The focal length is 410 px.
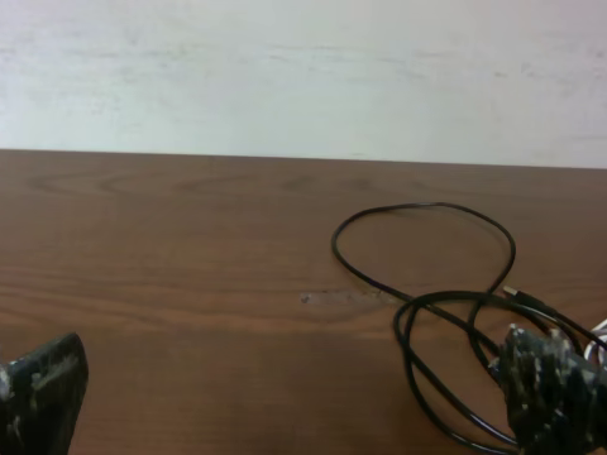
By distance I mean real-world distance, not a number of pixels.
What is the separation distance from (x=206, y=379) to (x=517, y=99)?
21.25 inches

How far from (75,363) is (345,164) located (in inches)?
21.19

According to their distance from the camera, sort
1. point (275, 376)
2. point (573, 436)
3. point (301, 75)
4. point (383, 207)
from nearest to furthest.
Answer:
point (573, 436) < point (275, 376) < point (383, 207) < point (301, 75)

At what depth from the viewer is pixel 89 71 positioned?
52.8cm

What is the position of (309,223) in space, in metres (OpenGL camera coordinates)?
(0.006, 0.005, -0.459)

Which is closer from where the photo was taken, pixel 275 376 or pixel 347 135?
pixel 275 376

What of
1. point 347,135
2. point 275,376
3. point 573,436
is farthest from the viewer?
point 347,135

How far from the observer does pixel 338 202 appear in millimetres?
502

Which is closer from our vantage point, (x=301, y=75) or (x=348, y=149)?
(x=301, y=75)

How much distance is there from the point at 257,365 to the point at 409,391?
10.6 cm

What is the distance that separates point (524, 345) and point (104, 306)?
1.067 feet

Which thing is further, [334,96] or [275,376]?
[334,96]

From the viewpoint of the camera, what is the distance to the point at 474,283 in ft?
1.264

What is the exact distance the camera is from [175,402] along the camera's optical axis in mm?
263

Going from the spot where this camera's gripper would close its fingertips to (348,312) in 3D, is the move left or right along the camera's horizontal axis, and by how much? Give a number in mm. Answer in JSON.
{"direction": "right", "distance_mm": 42}

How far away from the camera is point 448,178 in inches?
22.55

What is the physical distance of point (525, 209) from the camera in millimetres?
512

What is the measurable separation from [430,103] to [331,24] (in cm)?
17.1

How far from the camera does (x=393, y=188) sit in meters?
0.539

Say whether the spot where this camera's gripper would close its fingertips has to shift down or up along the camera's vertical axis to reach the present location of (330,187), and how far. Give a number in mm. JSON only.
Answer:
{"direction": "up", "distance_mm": 86}

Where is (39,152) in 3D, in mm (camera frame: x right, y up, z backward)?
(-391, 112, -586)

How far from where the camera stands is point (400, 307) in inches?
13.71

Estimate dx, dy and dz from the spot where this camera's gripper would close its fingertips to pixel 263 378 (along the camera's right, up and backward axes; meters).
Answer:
(-0.023, -0.070, -0.189)

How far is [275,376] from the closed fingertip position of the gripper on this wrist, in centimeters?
20.4

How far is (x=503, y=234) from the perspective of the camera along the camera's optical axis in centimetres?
45.9

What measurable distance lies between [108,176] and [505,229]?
49.2cm

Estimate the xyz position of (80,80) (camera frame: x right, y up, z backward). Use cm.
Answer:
(-30.0, 19.8, -53.4)
